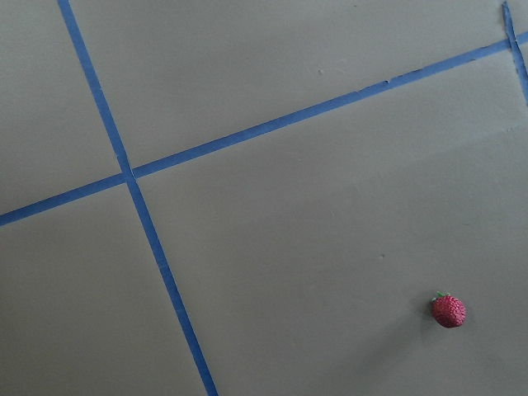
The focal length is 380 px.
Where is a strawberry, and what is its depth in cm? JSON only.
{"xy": [448, 308], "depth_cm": 36.5}
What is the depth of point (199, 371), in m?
0.377
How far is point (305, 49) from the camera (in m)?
0.368
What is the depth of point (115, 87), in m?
0.359
